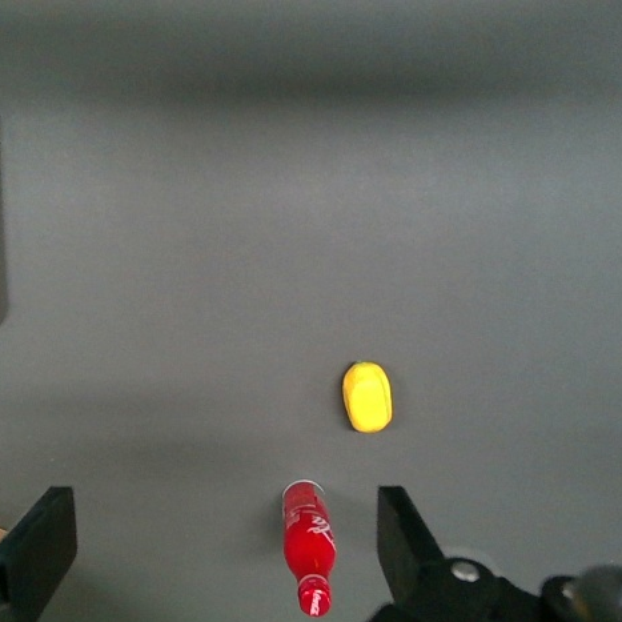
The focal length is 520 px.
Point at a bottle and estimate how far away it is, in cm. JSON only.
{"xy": [309, 545], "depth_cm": 48.6}
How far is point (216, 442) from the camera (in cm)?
61.4
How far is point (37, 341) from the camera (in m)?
0.601
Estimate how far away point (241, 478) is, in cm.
62.0
